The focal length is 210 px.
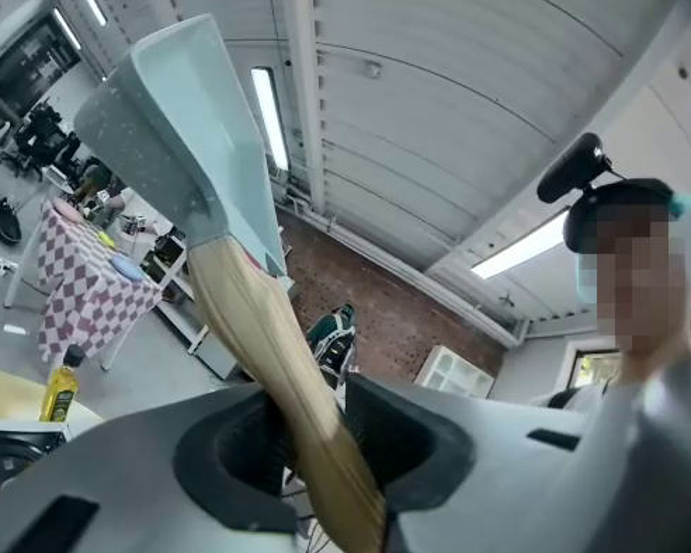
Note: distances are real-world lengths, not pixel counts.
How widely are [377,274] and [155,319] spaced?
3.04 metres

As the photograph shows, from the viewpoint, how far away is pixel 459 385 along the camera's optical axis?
2.78m

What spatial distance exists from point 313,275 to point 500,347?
3.09m

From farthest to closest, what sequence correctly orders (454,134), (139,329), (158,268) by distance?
(158,268)
(139,329)
(454,134)

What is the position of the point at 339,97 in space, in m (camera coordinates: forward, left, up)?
(1.515, 0.012, 1.567)

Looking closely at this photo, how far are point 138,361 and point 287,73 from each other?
293.5 cm

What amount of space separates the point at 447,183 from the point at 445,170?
0.463 feet

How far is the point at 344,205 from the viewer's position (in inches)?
118.54

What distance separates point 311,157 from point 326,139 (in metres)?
0.27

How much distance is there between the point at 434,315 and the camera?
2.96 meters

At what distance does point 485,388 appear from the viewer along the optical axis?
2.79 metres

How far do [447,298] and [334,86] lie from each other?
8.635 feet

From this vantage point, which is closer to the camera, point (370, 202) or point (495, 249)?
point (495, 249)

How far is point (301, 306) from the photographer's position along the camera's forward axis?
2857 mm

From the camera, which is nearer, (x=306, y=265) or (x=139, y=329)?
(x=139, y=329)

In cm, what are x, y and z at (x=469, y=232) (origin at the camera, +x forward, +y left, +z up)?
(201.3, -127.3, 43.9)

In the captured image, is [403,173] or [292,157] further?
[292,157]

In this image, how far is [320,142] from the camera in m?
2.08

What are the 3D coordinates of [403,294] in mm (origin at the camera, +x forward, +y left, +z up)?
(2996, -831, -251)

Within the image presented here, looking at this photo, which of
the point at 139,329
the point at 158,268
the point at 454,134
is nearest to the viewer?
the point at 454,134

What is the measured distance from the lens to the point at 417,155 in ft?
5.57

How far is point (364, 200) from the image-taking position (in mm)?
2667

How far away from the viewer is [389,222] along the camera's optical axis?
280.1 cm
